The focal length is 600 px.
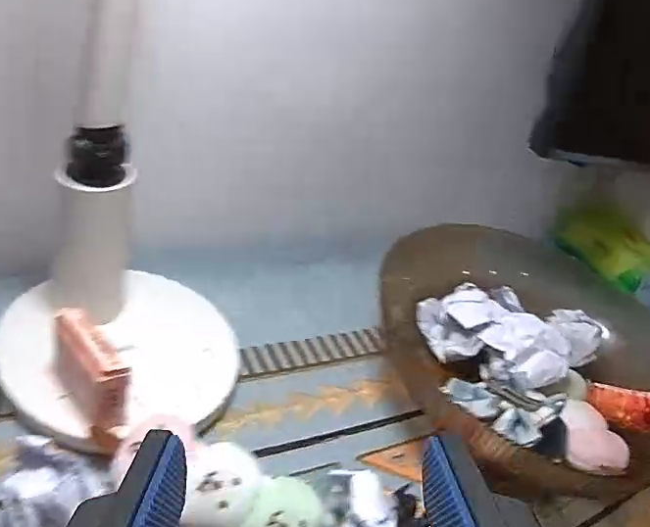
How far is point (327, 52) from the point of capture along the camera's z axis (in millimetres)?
429

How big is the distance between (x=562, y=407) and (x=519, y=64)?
0.328m

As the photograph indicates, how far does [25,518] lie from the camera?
227mm

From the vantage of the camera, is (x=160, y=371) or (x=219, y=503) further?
(x=160, y=371)

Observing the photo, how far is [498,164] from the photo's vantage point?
1.932ft

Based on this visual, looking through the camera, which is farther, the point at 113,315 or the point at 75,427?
the point at 113,315

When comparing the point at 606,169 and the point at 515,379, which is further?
the point at 606,169

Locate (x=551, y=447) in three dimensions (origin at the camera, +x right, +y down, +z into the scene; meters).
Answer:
(0.143, 0.114, 0.347)

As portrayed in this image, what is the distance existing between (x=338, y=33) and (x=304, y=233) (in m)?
0.176

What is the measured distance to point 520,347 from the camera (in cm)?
39.5

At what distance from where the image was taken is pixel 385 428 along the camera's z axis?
15.17 inches

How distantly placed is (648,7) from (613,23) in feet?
0.150

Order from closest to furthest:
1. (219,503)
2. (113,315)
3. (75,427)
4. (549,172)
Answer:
(219,503) < (75,427) < (113,315) < (549,172)

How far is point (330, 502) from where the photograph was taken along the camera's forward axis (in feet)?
1.050

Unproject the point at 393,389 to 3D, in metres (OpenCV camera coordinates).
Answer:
(0.049, 0.089, 0.419)

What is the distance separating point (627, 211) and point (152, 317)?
55.1 centimetres

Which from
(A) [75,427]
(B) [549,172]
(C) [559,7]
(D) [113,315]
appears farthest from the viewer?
(B) [549,172]

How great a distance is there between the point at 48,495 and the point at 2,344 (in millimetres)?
135

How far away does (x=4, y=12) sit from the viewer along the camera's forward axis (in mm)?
304

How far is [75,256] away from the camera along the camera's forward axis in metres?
0.337

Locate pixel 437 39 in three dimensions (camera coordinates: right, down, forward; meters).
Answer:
(0.093, -0.184, 0.465)

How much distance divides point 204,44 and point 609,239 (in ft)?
1.639

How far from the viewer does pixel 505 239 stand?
50.7cm
